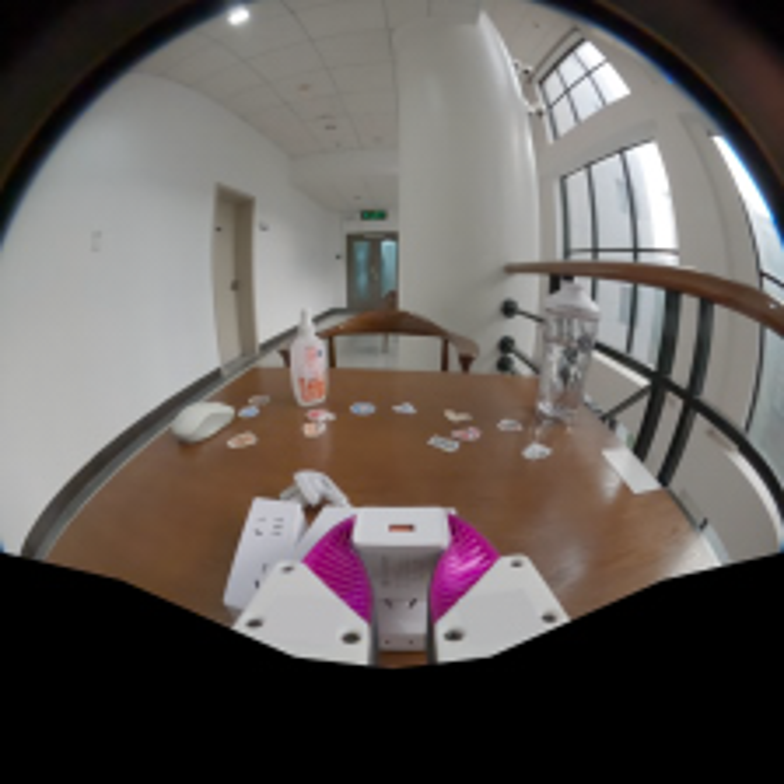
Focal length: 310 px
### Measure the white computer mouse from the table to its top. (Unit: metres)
As it sits, the white computer mouse is 0.035 meters tall.

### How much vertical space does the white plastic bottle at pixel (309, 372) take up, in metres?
The white plastic bottle at pixel (309, 372) stands 0.133 meters high.

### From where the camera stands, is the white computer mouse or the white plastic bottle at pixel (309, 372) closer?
Between the white computer mouse and the white plastic bottle at pixel (309, 372), the lens is nearest to the white computer mouse.

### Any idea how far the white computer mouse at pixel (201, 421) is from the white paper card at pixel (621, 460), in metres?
The real-world distance between the white computer mouse at pixel (201, 421) and the white paper card at pixel (621, 460) is approximately 0.565 meters.

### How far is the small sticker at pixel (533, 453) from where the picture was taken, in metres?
In this image, the depth of the small sticker at pixel (533, 453) is roughly 0.346 meters.

